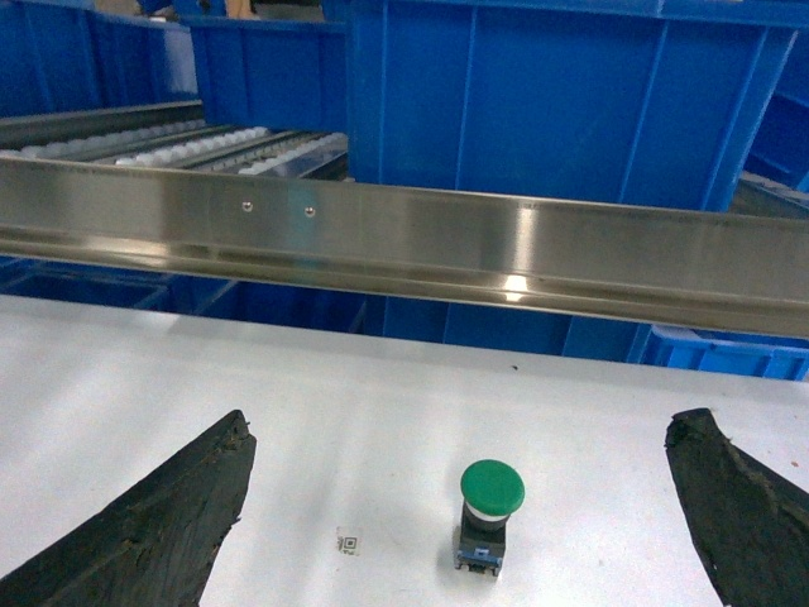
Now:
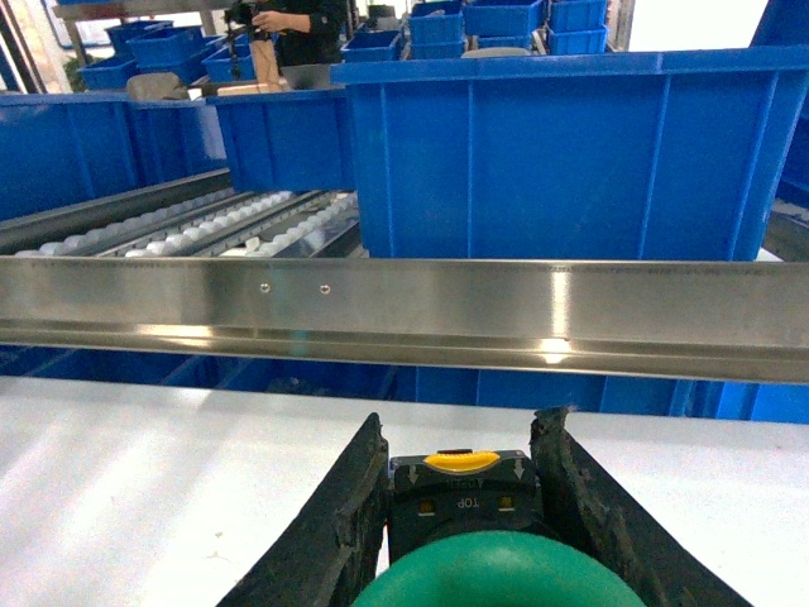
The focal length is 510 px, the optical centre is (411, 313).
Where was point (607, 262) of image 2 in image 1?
[589, 204]
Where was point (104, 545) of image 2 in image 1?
[67, 454]
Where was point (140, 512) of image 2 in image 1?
[106, 425]
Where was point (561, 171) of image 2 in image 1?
[553, 111]
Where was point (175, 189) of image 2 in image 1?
[142, 113]
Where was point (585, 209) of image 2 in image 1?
[572, 151]
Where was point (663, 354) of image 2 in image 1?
[630, 300]
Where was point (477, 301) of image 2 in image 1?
[460, 235]
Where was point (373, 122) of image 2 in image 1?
[372, 41]
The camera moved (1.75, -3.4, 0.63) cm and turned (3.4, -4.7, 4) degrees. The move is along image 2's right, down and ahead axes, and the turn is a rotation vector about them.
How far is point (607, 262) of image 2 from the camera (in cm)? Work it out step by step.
Match in image 1: (589, 204)
Lens distortion: small
Corrected for the turn = (589, 204) rotated by (-3.4, 4.7, -4) degrees = (628, 218)
Shift in y = 218 - 262 = -44 px
Pixels from centre = 218 - 313 = -95 px
Depth = (focal length * move down - pixels from centre * move ahead) / shift = (510 * (-3.4) - (-95) * 0.63) / (-44) = (-1734 - (-59.85)) / (-44) = -1674.15 / (-44) = 38.0 cm
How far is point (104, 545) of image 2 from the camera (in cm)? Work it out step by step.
Match in image 1: (67, 454)
Lens distortion: small
Corrected for the turn = (67, 454) rotated by (-3.4, 4.7, -4) degrees = (130, 501)
Shift in y = 501 - 545 = -44 px
Pixels from centre = 501 - 313 = 188 px
Depth = (focal length * move down - pixels from centre * move ahead) / shift = (510 * (-3.4) - 188 * 0.63) / (-44) = (-1734 - 118.44) / (-44) = -1852.44 / (-44) = 42.1 cm
